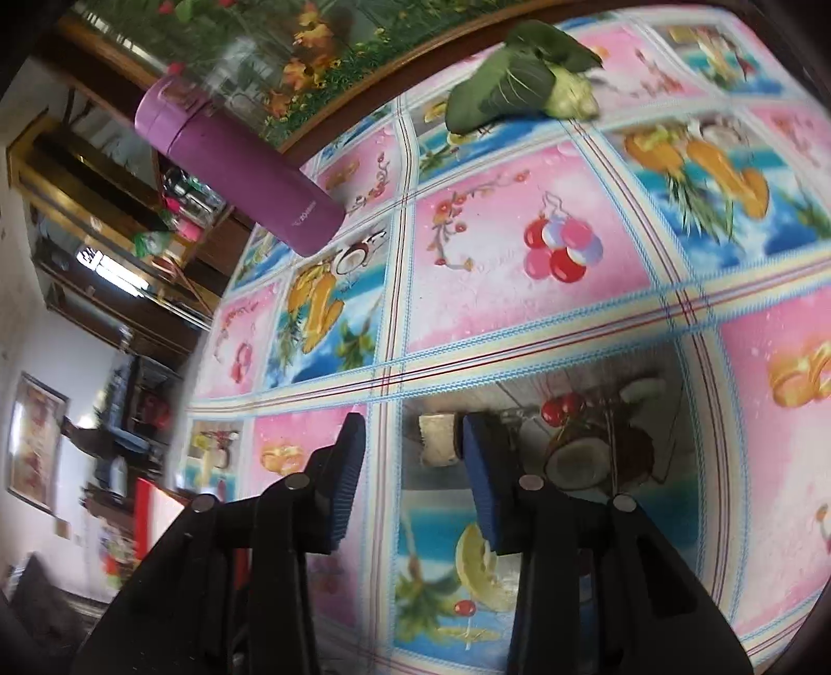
Prompt: What's the actual width across the pale cut chunk, in cm?
Response: 1.3

Prompt: How far is the pale cut chunk from me, looking through this camera, in cm?
Response: 11.5

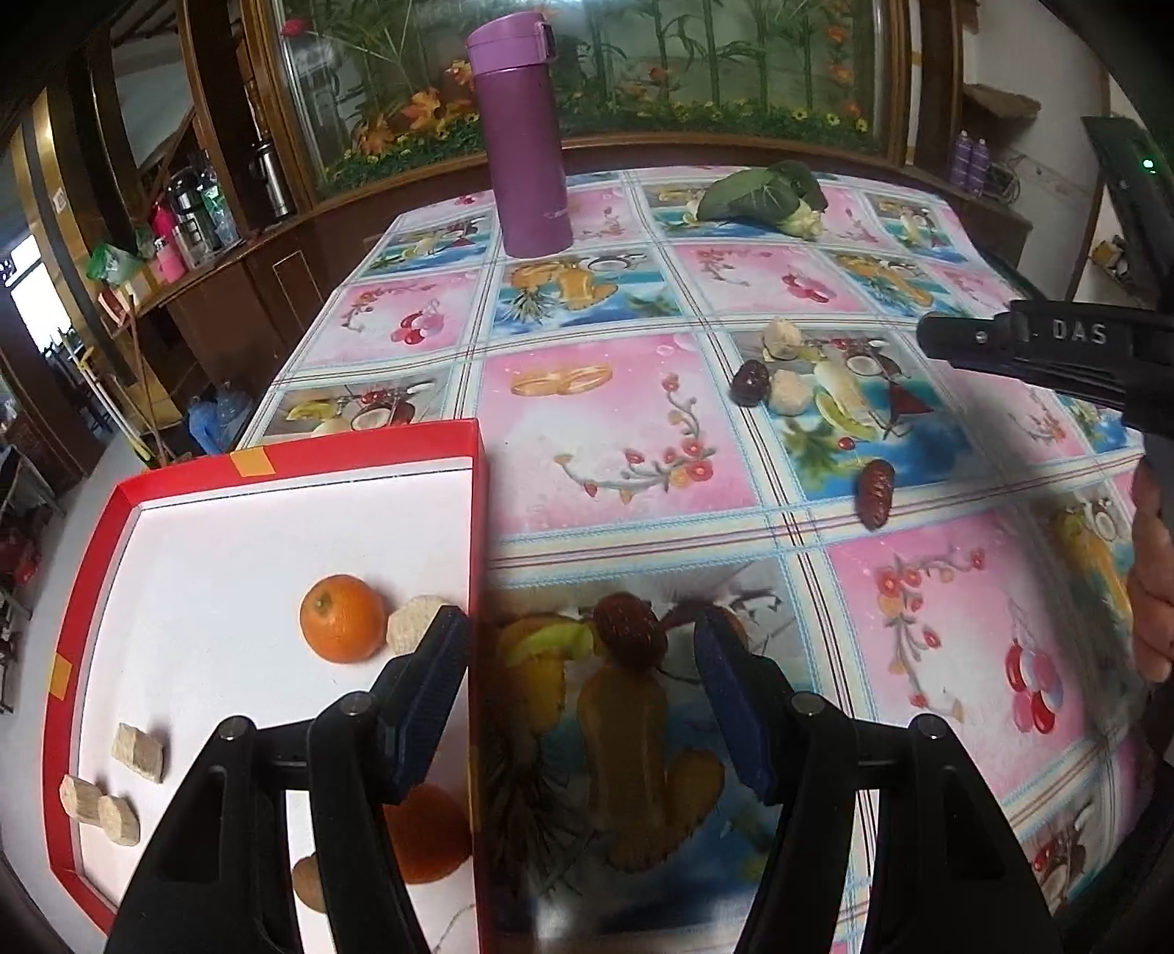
Prompt: What's the actual width across the dark red wrinkled date, in cm?
Response: 2.0

Prompt: How far is the dark red wrinkled date from me, looking through this camera, in cm?
Response: 14.3

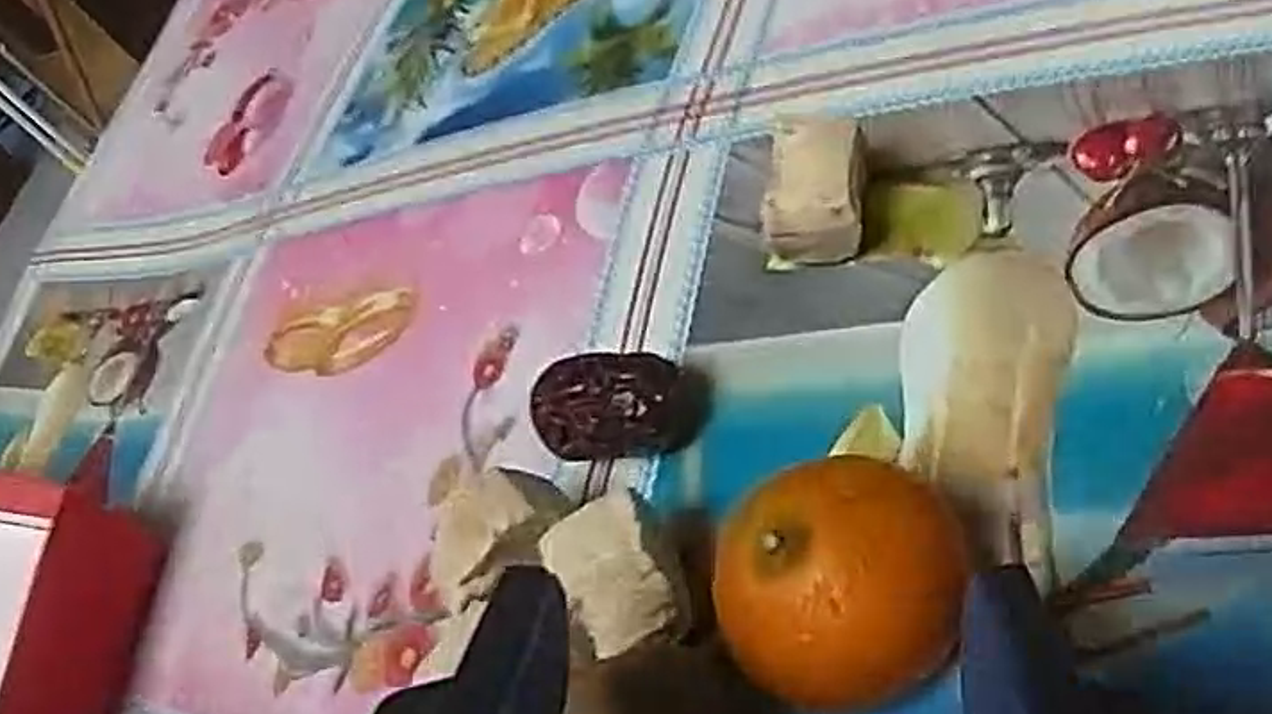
Prompt: What's the actual width across the mandarin, in cm?
Response: 3.3

Prompt: How far is the mandarin from me, looking through this camera, in cm?
Response: 12.1

